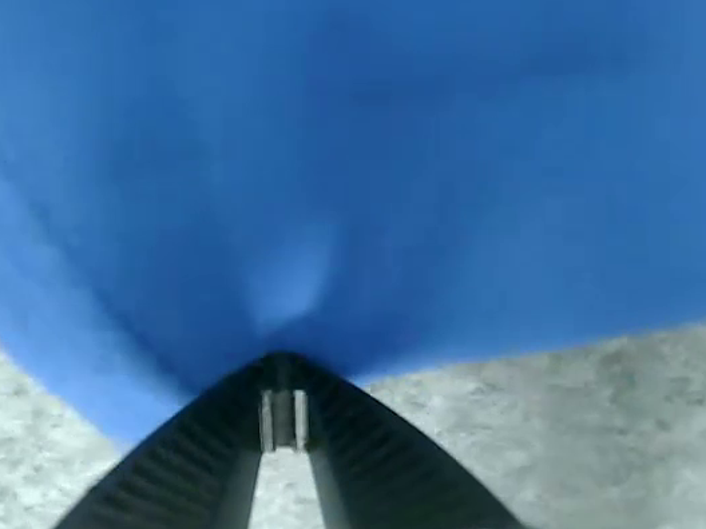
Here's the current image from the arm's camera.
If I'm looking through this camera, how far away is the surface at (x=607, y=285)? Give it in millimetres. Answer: 143
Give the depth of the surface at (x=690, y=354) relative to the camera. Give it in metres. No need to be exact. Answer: 0.16
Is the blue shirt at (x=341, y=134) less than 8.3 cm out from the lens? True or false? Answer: false
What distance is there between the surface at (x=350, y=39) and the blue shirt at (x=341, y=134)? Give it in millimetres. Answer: 16
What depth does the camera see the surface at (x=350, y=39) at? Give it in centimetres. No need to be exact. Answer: 11
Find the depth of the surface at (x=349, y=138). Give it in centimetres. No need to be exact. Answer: 11
